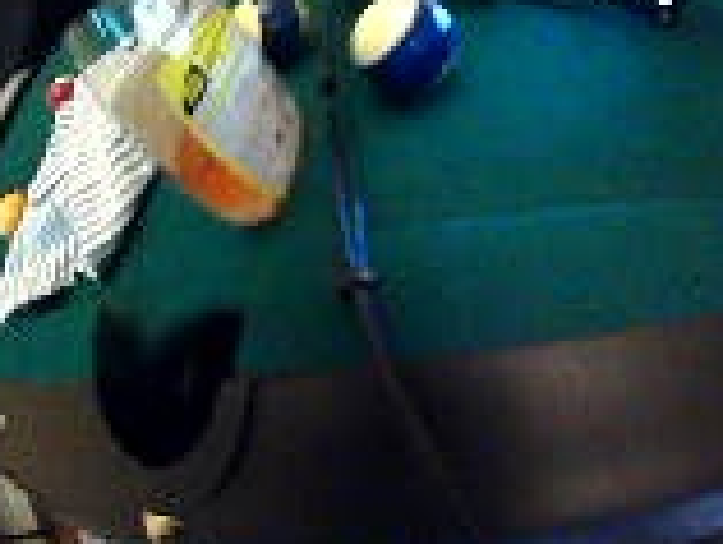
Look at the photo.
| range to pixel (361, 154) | 199 millimetres. |
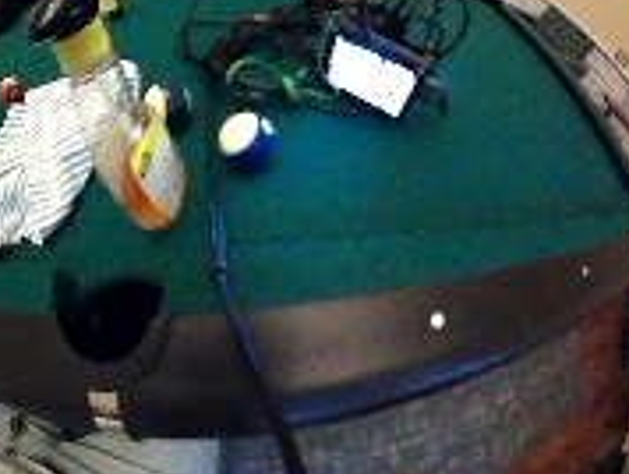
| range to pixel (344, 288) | 262 millimetres. |
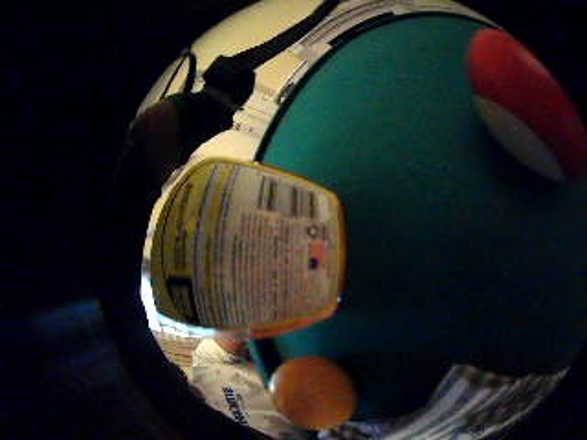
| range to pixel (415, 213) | 67 millimetres. |
